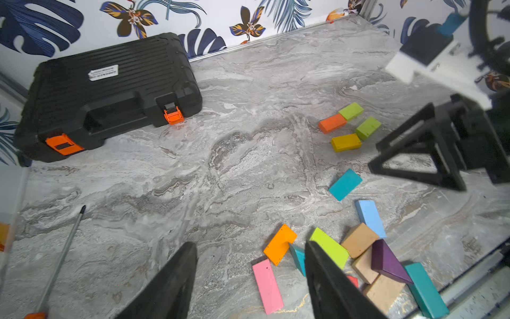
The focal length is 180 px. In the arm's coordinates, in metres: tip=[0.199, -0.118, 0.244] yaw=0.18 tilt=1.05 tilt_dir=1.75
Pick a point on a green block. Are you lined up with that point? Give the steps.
Green block: pixel (351, 111)
Going straight down, the gripper lands at: (251, 267)
Gap right in the picture ~ 0.247 m
Gap up in the picture ~ 0.307 m
Picture right, in the arm's axes = (cos(yaw), sin(yaw)) = (cos(0.18), sin(0.18)) = (0.984, 0.179)
Picture up, in the arm's axes = (-sin(yaw), cos(yaw)) = (-0.179, 0.984)
Move = gap right * picture right + gap up * picture up = 0.247 * (0.984, 0.179) + 0.307 * (-0.179, 0.984) = (0.188, 0.346) m
Target = tip + move = (0.199, -0.118) + (0.188, 0.346) = (0.387, 0.228) m
Distance to move = sqrt(0.188**2 + 0.346**2) = 0.394 m
Lined up (within 0.02 m)? 0.394 >= 0.02, so no
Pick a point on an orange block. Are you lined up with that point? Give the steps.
Orange block: pixel (332, 123)
Going straight down, the gripper lands at: (251, 267)
Gap right in the picture ~ 0.193 m
Gap up in the picture ~ 0.274 m
Picture right, in the arm's axes = (cos(yaw), sin(yaw)) = (cos(0.18), sin(0.18)) = (0.984, 0.179)
Picture up, in the arm's axes = (-sin(yaw), cos(yaw)) = (-0.179, 0.984)
Move = gap right * picture right + gap up * picture up = 0.193 * (0.984, 0.179) + 0.274 * (-0.179, 0.984) = (0.141, 0.304) m
Target = tip + move = (0.199, -0.118) + (0.141, 0.304) = (0.340, 0.186) m
Distance to move = sqrt(0.141**2 + 0.304**2) = 0.335 m
Lined up (within 0.02 m)? 0.335 >= 0.02, so no
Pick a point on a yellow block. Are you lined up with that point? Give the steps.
Yellow block: pixel (346, 142)
Going straight down, the gripper lands at: (251, 267)
Gap right in the picture ~ 0.212 m
Gap up in the picture ~ 0.222 m
Picture right, in the arm's axes = (cos(yaw), sin(yaw)) = (cos(0.18), sin(0.18)) = (0.984, 0.179)
Picture up, in the arm's axes = (-sin(yaw), cos(yaw)) = (-0.179, 0.984)
Move = gap right * picture right + gap up * picture up = 0.212 * (0.984, 0.179) + 0.222 * (-0.179, 0.984) = (0.169, 0.256) m
Target = tip + move = (0.199, -0.118) + (0.169, 0.256) = (0.368, 0.138) m
Distance to move = sqrt(0.169**2 + 0.256**2) = 0.307 m
Lined up (within 0.02 m)? 0.307 >= 0.02, so no
